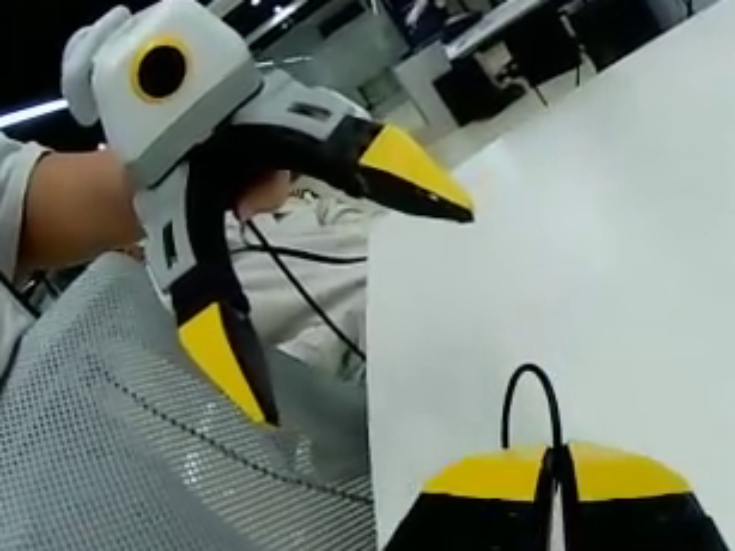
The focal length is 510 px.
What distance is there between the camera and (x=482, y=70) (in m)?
2.997

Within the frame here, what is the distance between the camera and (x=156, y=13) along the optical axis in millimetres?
182

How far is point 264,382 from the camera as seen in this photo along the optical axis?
16.7cm

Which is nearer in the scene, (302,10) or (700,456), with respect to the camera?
(700,456)

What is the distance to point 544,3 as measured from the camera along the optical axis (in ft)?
1.885

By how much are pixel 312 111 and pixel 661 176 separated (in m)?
0.217

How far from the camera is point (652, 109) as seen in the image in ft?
1.148

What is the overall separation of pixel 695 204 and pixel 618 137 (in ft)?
0.477

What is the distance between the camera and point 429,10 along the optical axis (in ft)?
10.116

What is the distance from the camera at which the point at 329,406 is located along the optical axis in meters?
0.313

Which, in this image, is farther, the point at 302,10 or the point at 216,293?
the point at 302,10

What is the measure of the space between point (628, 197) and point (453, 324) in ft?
0.446

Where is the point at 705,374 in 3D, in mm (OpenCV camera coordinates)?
(121, 42, 156)

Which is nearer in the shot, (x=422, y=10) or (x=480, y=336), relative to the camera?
(x=480, y=336)

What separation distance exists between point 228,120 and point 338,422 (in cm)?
18.2

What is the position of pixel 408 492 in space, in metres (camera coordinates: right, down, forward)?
(0.013, 0.102, 0.226)

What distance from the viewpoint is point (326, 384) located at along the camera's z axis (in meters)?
0.330
